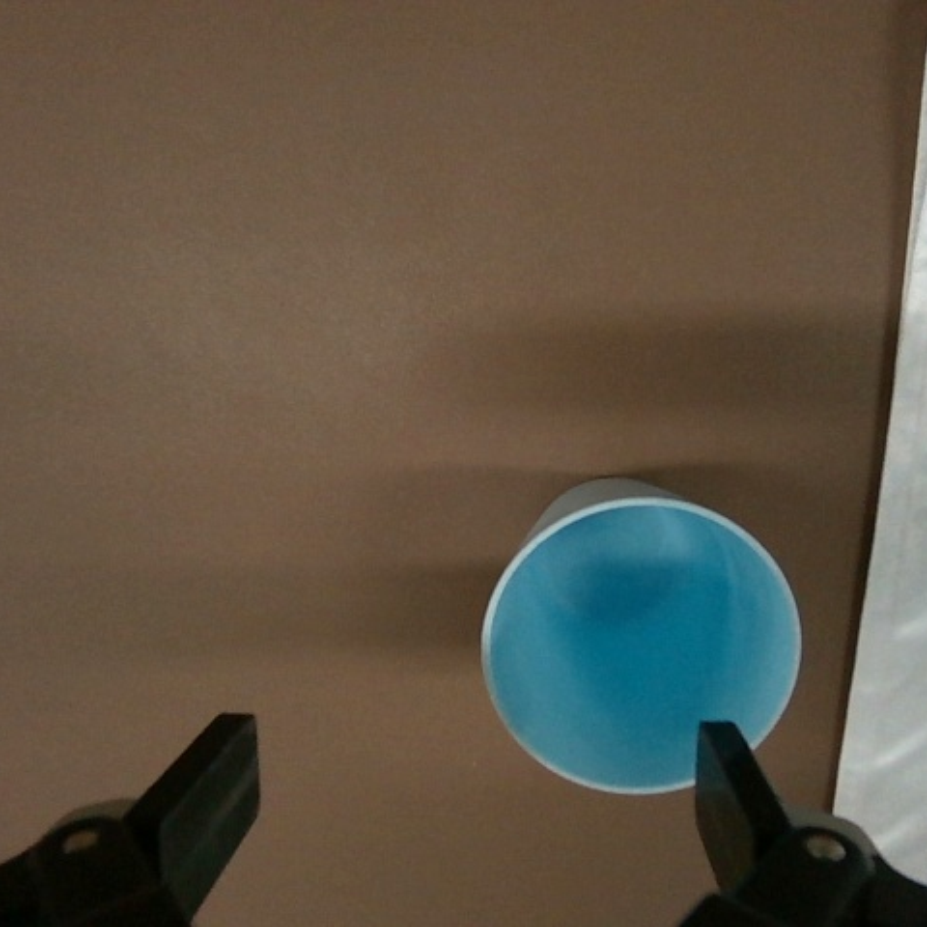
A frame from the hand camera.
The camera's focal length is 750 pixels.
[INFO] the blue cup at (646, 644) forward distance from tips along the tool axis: 89 millimeters.
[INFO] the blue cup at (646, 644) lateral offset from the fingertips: Right by 51 millimeters.
